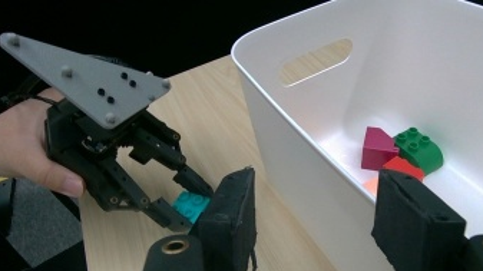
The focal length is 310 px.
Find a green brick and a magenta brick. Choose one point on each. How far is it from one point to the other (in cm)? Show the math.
Green brick: at (420, 149), depth ≈ 30.9 cm
Magenta brick: at (379, 148), depth ≈ 30.0 cm
Offset in the image plane ≈ 4.4 cm
Depth offset = 30.9 - 30.0 = 0.9 cm
Total distance = √(offset in the image plane² + depth offset²) = √(4.4² + 0.9²) = 4.5 cm
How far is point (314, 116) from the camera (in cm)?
33.0
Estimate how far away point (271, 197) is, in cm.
31.9
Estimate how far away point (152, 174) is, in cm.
35.7
